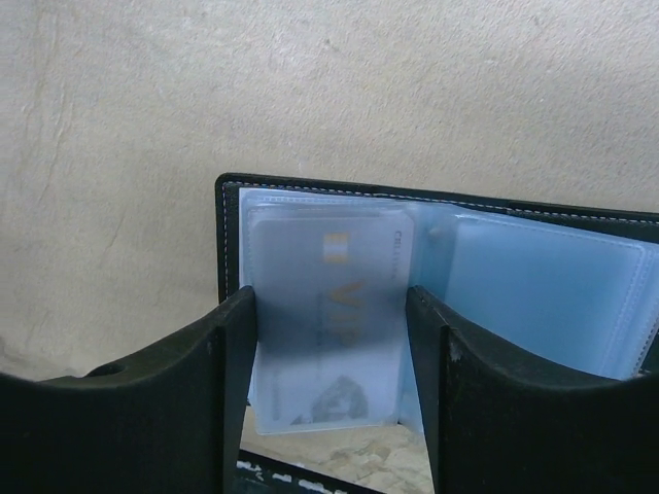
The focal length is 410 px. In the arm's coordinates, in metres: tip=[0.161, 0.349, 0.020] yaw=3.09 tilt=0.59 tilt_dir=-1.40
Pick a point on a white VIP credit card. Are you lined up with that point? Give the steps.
White VIP credit card: pixel (327, 272)
Where the gripper would land: (333, 295)
Offset right in the picture ≈ -0.001 m
Offset up in the picture ≈ 0.013 m
Picture right, in the arm's axes = (cos(yaw), sin(yaw)) = (cos(3.09), sin(3.09)) = (-0.999, 0.052)
Picture up, in the arm's axes = (-sin(yaw), cos(yaw)) = (-0.052, -0.999)
Move = offset right * picture right + offset up * picture up = -0.001 * (-0.999, 0.052) + 0.013 * (-0.052, -0.999) = (0.000, -0.013) m
Target = tip + move = (0.161, 0.349) + (0.000, -0.013) = (0.161, 0.336) m
Length of the move = sqrt(0.000^2 + (-0.013)^2) = 0.013 m
Lined up (within 0.02 m)? 0.013 < 0.02, so yes
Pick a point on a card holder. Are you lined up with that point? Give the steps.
Card holder: pixel (570, 293)
Where the gripper would land: (333, 295)
Offset right in the picture ≈ 0.082 m
Offset up in the picture ≈ 0.005 m
Picture right, in the arm's axes = (cos(yaw), sin(yaw)) = (cos(3.09), sin(3.09)) = (-0.999, 0.052)
Picture up, in the arm's axes = (-sin(yaw), cos(yaw)) = (-0.052, -0.999)
Move = offset right * picture right + offset up * picture up = 0.082 * (-0.999, 0.052) + 0.005 * (-0.052, -0.999) = (-0.082, -0.001) m
Target = tip + move = (0.161, 0.349) + (-0.082, -0.001) = (0.079, 0.348) m
Length of the move = sqrt((-0.082)^2 + (-0.001)^2) = 0.082 m
Lined up (within 0.02 m)? 0.082 >= 0.02, so no
